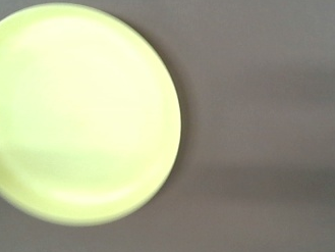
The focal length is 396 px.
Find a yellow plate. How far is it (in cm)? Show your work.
Pixel: (70, 112)
Edges: (68, 4), (68, 224)
Size in pixels = 224 - 4 = 220 px
True size ≈ 18.9 cm
Depth = focal length × true size / size in pixels = 396 × 18.9 / 220 = 34.0 cm
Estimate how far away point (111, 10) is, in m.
0.32
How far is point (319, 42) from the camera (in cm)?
31.5
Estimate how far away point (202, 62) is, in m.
0.32
